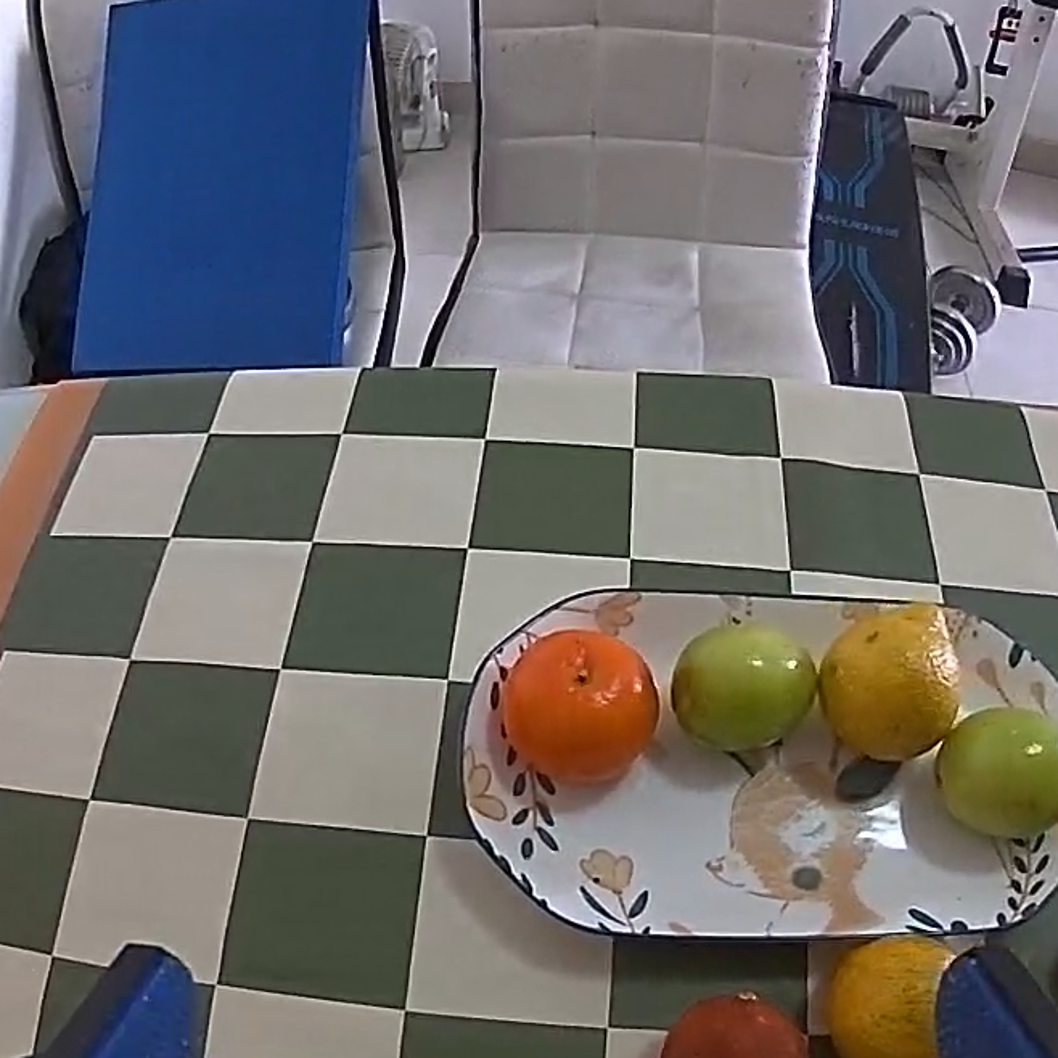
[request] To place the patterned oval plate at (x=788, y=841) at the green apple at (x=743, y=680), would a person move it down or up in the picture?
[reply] up
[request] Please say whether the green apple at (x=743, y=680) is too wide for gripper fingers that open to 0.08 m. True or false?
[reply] false
